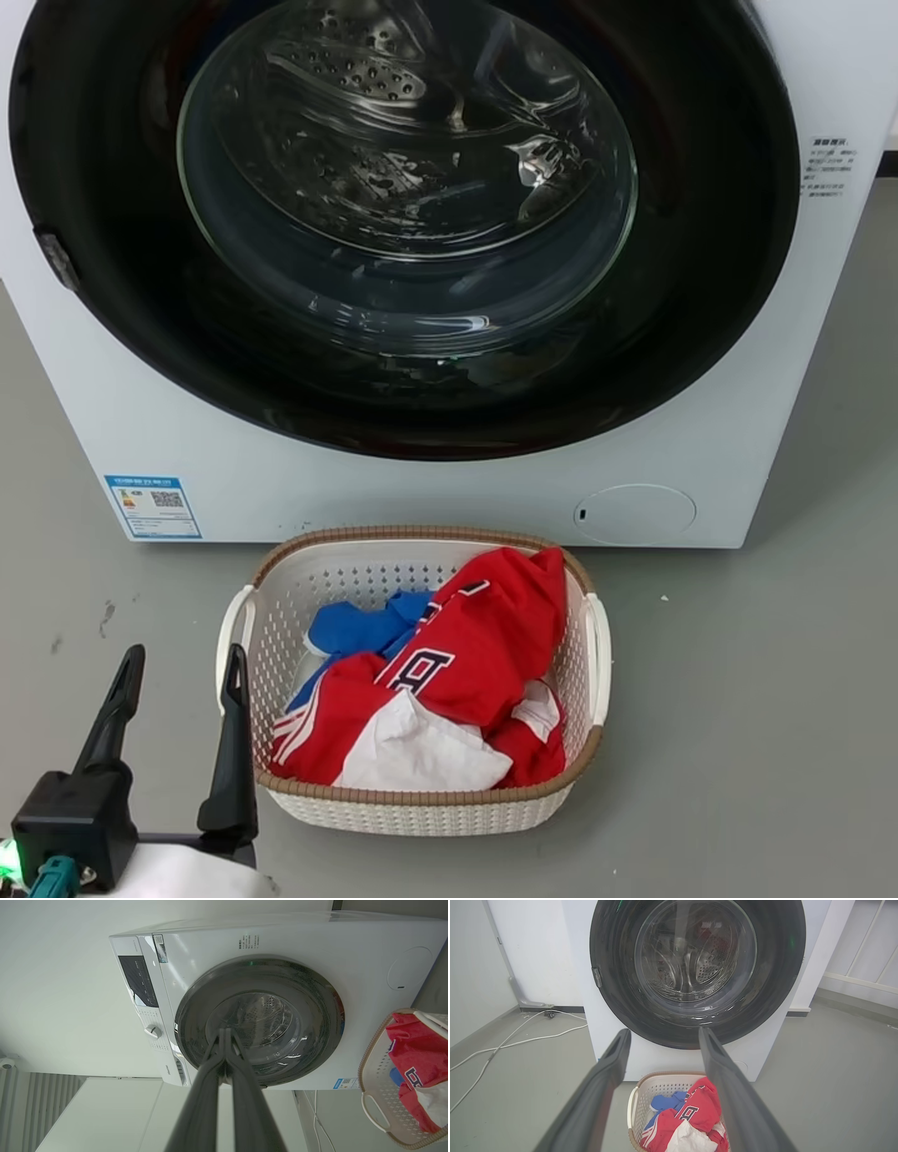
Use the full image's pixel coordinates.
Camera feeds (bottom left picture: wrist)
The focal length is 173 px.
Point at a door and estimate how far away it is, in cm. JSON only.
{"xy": [259, 1022], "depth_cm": 57.8}
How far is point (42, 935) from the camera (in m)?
0.964
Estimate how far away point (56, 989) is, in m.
1.158
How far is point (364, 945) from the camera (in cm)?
38.5
